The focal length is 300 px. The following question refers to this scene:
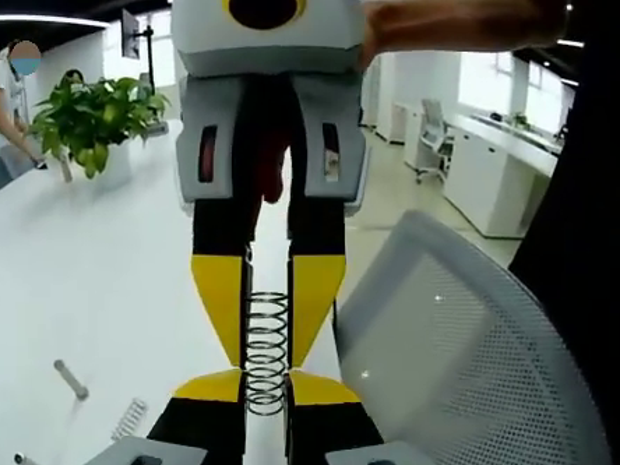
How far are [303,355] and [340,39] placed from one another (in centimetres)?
12.3

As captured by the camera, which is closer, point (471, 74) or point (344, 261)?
point (344, 261)

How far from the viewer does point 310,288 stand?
0.108 meters

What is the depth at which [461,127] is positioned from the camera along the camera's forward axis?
7.654ft

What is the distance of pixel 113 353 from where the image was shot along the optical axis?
26.1 centimetres

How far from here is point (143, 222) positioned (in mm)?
519

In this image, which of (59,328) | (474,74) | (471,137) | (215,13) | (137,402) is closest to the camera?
(215,13)

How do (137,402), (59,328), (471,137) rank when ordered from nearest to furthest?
(137,402) < (59,328) < (471,137)

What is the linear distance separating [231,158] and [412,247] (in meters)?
0.223

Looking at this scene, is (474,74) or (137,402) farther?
(474,74)

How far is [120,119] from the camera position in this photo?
572mm

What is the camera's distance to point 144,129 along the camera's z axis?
0.673m

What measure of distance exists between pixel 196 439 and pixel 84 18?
6781 millimetres

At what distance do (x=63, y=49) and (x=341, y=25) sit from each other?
733.8 cm

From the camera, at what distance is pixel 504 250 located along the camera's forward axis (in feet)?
6.731

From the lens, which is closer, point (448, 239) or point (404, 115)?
point (448, 239)

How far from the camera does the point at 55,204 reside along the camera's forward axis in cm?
57.3

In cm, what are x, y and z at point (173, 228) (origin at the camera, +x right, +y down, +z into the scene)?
(-25.3, -0.8, 50.9)

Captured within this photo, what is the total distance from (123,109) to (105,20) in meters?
6.280

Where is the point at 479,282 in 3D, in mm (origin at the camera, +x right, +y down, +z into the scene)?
(146, 41, 220)

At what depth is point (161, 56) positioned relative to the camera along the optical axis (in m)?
4.438

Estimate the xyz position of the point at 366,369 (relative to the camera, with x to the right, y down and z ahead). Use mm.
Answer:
(67, 151, 301)

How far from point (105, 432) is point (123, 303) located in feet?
0.619
